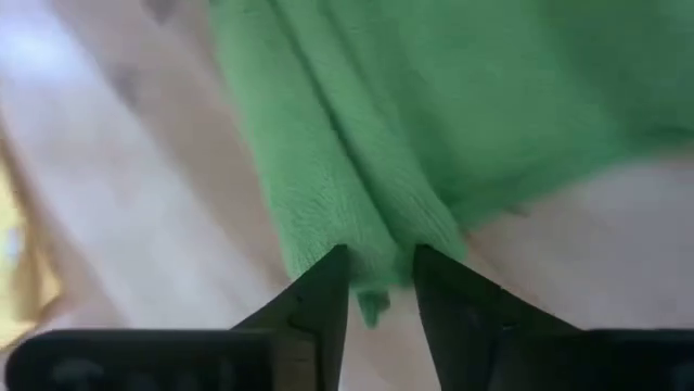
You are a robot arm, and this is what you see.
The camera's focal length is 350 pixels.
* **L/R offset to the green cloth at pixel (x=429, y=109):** 1.7 cm to the right
